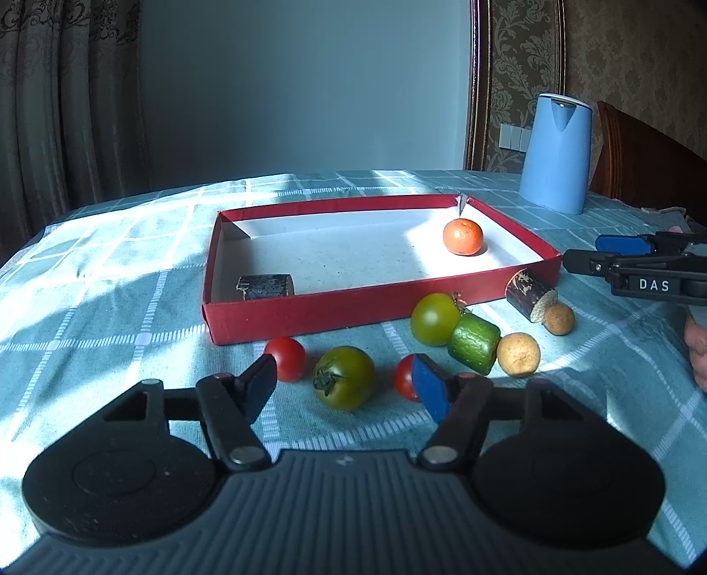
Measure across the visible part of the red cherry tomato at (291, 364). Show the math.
Physical size ≈ 2.8 cm
Opposite edges: (276, 337), (300, 380)
Size in pixels = √((300 − 276)² + (380 − 337)²) = 49 px
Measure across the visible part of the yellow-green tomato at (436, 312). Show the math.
Physical size ≈ 3.6 cm
Opposite edges: (421, 343), (447, 294)
Size in pixels = √((447 − 421)² + (343 − 294)²) = 55 px
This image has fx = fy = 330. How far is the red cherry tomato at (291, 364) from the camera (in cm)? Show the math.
Distance = focal length × physical size ÷ size in pixels = 330 × 2.8 ÷ 49 = 18.9 cm
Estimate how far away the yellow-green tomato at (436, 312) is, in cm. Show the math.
Distance = focal length × physical size ÷ size in pixels = 330 × 3.6 ÷ 55 = 21.6 cm
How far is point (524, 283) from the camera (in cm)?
23.7
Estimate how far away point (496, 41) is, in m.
0.823
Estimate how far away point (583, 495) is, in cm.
3.8
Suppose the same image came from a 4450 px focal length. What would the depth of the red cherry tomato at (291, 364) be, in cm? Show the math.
Distance = focal length × physical size ÷ size in pixels = 4450 × 2.8 ÷ 49 = 254.3 cm
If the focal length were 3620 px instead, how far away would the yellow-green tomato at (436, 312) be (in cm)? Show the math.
Distance = focal length × physical size ÷ size in pixels = 3620 × 3.6 ÷ 55 = 236.9 cm
